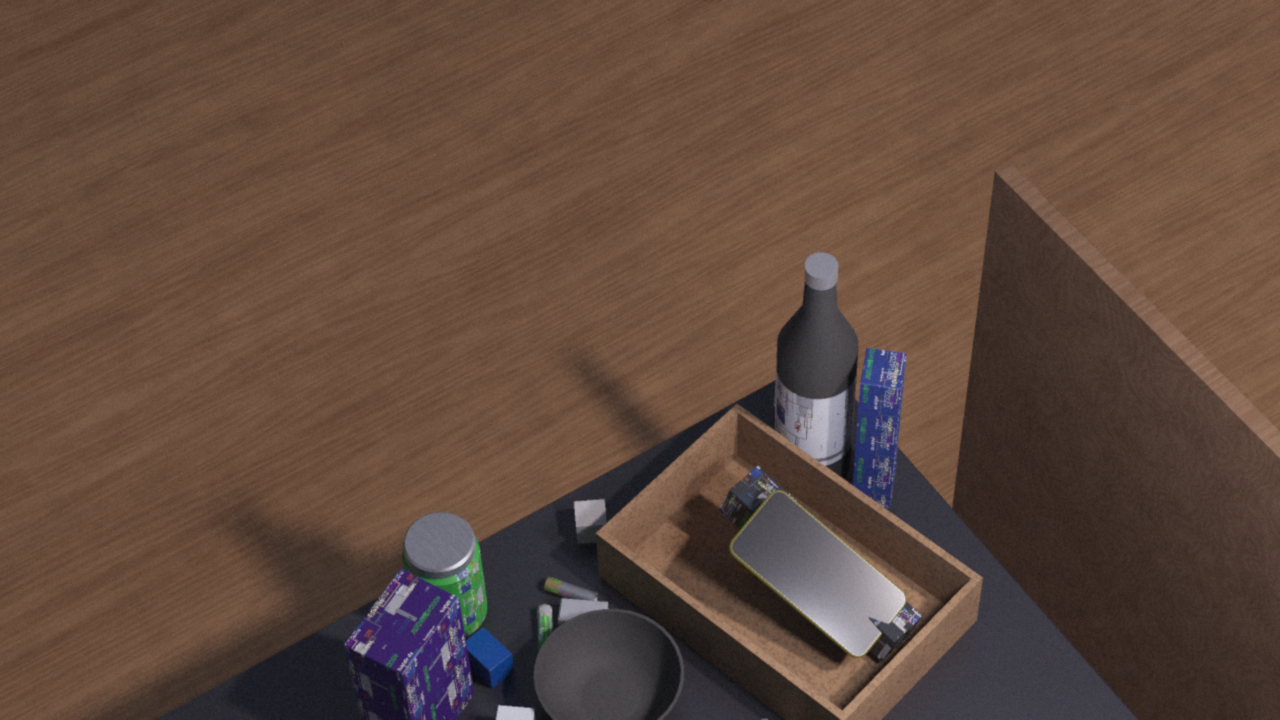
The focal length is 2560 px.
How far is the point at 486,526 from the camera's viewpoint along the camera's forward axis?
361.2cm

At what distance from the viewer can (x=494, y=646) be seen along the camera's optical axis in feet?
7.785

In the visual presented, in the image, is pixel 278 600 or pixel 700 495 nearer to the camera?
pixel 700 495

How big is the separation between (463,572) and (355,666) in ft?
0.492

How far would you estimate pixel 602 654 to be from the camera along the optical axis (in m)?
2.391

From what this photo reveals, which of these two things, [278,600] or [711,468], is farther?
[278,600]

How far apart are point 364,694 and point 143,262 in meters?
1.780

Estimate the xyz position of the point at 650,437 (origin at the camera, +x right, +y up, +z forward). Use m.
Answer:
(0.015, -0.112, 3.697)

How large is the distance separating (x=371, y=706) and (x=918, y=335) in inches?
66.12

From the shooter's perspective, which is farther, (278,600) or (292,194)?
(292,194)

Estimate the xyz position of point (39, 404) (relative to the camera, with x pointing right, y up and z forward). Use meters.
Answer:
(-0.881, -0.065, 3.762)

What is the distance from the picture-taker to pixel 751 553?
2344mm

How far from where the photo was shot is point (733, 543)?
7.689 ft

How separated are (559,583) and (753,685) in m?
0.215

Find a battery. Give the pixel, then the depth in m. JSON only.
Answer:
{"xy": [569, 590], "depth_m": 2.430}

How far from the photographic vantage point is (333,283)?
12.749ft

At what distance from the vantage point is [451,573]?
91.57 inches

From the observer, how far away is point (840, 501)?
2.441 metres

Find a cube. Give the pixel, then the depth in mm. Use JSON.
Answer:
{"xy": [589, 519], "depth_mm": 2460}
